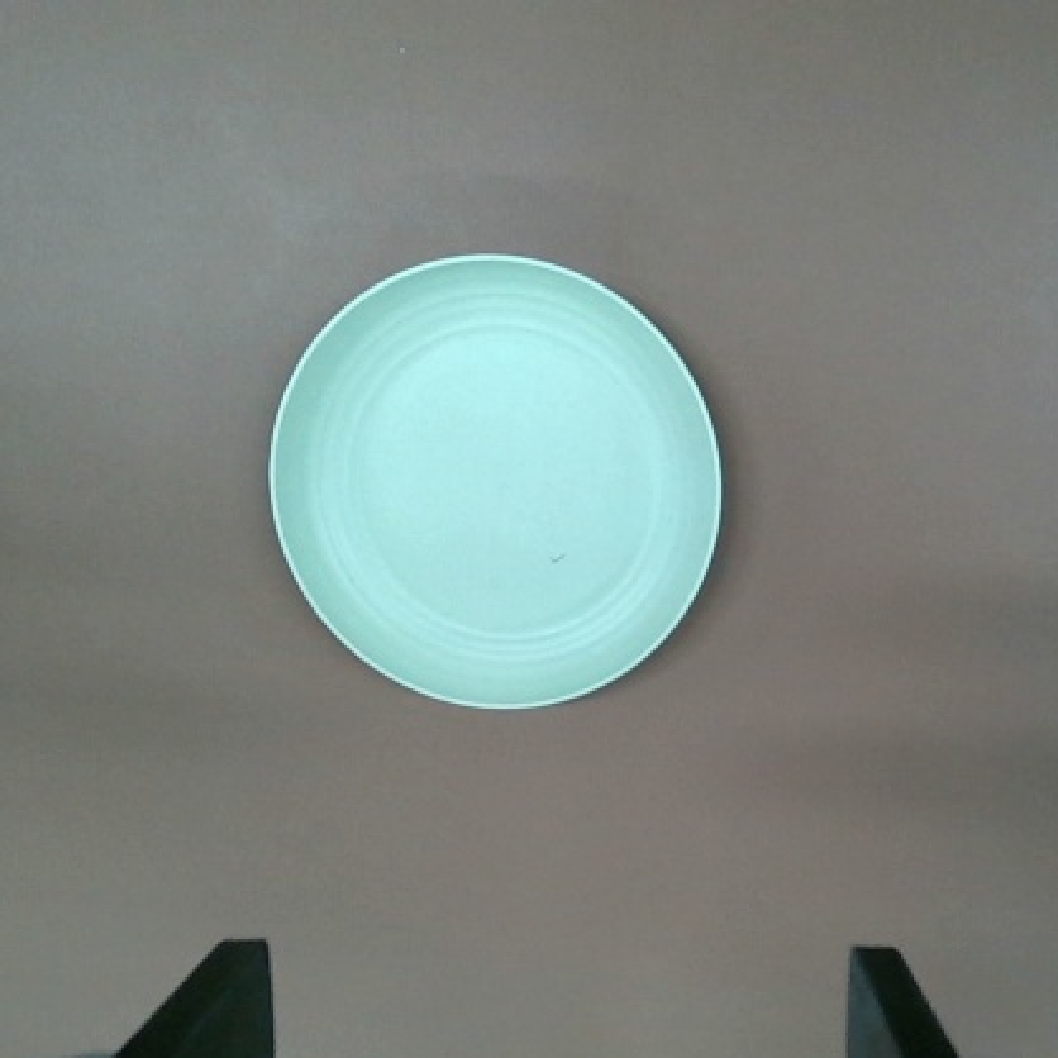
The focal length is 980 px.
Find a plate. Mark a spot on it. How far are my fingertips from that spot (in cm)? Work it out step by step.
Where the fingertips would meet: pixel (569, 968), depth ≈ 16.4 cm
Plate: pixel (494, 474), depth ≈ 50.5 cm
Ahead = object depth - fingertip depth = 50.5 - 16.4 = 34.1 cm
Right of the fingertips ≈ -6.1 cm
Down from the fingertips ≈ -13.0 cm
Distance = √(ahead² + right² + down²) = √(34.1² + (-6.1)² + (-13.0)²) = 37.0 cm
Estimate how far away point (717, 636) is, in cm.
52.5
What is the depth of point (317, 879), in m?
0.571
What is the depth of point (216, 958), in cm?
14.1
